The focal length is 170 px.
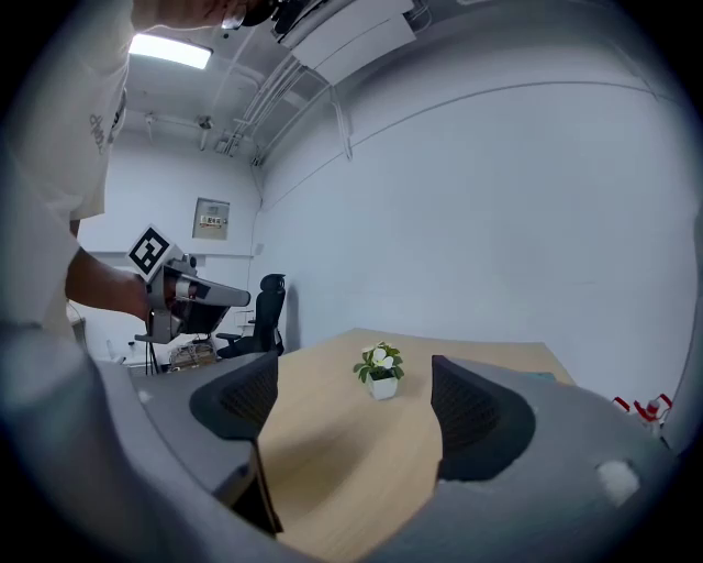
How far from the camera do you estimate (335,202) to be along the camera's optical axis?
121.6 centimetres

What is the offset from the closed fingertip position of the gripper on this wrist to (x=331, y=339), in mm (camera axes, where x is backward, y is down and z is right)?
(-739, 275, -99)

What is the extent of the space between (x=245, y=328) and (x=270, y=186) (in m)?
1.99

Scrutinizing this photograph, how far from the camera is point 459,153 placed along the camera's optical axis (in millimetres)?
655

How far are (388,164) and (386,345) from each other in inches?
40.89

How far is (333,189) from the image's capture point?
48.49 inches

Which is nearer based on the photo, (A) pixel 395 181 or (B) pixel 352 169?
(A) pixel 395 181

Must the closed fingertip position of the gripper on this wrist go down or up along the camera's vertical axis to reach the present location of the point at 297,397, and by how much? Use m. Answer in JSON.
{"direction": "down", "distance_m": 0.270}

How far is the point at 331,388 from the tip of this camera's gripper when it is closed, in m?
0.42

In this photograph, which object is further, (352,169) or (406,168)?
(352,169)

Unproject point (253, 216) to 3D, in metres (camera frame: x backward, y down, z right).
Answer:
(-2.097, -0.871, -1.396)

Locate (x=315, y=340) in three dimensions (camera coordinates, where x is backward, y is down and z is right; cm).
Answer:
(-140.0, 55.7, -31.3)

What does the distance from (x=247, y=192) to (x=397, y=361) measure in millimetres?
2703

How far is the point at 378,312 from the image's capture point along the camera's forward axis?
99.5cm

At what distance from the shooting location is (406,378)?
1.471 ft

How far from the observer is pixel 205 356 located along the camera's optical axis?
58.33 inches

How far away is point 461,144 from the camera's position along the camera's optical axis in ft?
2.10

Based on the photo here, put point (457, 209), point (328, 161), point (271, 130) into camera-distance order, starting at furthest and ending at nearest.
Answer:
point (271, 130) → point (328, 161) → point (457, 209)

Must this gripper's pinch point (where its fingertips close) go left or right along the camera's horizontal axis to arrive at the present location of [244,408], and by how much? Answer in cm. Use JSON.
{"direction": "left", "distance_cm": 3.8}

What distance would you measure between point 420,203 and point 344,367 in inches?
33.88

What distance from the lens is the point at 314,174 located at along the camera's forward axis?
54.49 inches

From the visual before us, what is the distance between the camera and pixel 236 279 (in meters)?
1.96

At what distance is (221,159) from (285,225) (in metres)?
1.54

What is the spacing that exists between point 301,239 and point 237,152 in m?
1.86

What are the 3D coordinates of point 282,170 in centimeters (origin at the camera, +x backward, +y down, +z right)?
(-178.9, -132.6, -85.3)

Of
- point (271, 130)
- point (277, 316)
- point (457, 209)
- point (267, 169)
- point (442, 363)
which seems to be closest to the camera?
point (442, 363)

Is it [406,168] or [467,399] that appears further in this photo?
[406,168]
